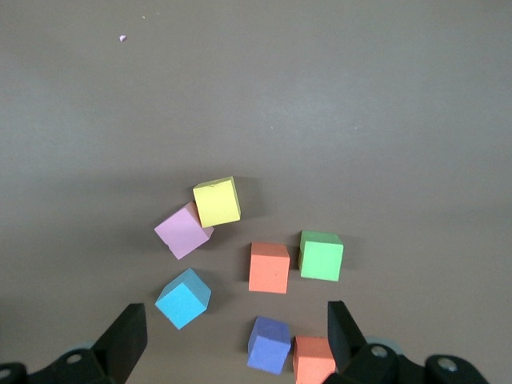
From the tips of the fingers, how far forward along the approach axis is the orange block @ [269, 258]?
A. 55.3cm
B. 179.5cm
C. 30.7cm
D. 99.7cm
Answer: C.
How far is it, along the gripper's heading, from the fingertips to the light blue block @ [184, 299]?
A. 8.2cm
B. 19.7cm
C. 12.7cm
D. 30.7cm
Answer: D.
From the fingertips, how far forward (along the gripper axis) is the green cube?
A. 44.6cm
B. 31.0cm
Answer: B.
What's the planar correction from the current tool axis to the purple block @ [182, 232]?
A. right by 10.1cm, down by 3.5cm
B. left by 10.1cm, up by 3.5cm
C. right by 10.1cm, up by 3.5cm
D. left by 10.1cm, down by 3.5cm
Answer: D.
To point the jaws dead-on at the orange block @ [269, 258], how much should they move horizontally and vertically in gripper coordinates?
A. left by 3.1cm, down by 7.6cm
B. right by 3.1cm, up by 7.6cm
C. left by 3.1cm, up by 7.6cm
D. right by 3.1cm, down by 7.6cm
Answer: D.
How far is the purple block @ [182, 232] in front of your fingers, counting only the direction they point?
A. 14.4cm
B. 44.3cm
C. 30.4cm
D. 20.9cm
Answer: C.
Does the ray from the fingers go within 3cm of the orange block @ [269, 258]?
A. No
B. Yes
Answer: A.
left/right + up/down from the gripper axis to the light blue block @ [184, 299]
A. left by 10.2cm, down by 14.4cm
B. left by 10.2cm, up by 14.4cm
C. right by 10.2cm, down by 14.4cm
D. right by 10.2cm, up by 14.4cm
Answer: A.
